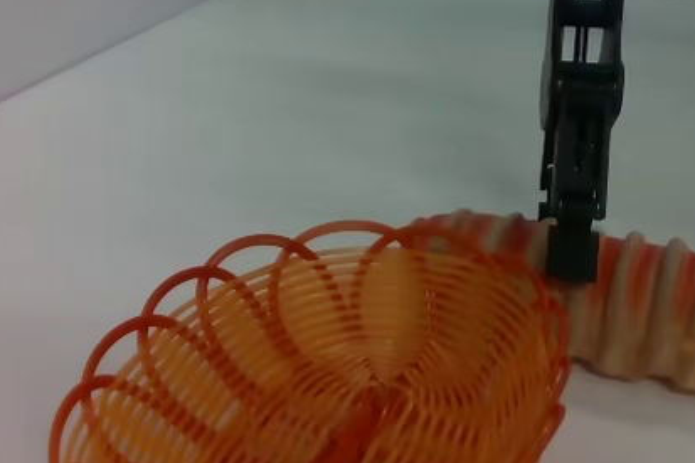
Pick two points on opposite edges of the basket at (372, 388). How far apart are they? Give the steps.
Real size ≈ 13.7 cm
Edges: (83, 377), (567, 377)
Apparent size = 567 - 83 = 484 px
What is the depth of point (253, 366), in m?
0.34
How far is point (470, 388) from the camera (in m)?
0.34
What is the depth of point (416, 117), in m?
0.58
